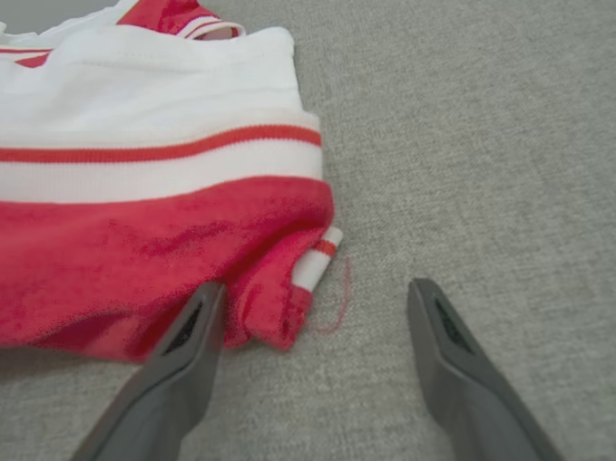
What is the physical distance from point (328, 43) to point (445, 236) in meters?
0.113

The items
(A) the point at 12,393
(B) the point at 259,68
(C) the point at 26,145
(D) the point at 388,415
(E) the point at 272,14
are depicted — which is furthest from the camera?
(E) the point at 272,14

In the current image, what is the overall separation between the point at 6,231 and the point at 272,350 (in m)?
0.079

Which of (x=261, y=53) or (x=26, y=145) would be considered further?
(x=261, y=53)

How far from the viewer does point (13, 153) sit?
0.424ft

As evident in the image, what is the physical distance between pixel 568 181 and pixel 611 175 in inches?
0.43

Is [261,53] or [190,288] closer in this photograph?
[190,288]

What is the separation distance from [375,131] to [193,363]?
9.2 centimetres

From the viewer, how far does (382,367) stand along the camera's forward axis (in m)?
0.093

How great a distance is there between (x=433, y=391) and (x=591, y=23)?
15.3 centimetres

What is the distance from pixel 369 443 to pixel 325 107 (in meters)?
0.108

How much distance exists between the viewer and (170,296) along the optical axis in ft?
0.328

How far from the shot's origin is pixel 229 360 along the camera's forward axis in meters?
0.101

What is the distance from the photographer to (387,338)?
0.097 metres

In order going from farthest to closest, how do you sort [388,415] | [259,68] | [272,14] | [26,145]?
[272,14]
[259,68]
[26,145]
[388,415]

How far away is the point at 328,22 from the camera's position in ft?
0.657

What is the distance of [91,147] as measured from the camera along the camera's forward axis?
0.127 metres

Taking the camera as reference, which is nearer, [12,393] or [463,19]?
[12,393]

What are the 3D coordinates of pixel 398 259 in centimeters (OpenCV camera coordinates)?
(2.2, 0.7, 10.9)

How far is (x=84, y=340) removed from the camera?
10.4cm

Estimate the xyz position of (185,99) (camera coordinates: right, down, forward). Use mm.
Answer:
(-42, -45, 154)

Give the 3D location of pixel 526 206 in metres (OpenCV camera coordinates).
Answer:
(0.055, -0.006, 0.112)

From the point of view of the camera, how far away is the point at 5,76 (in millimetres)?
171
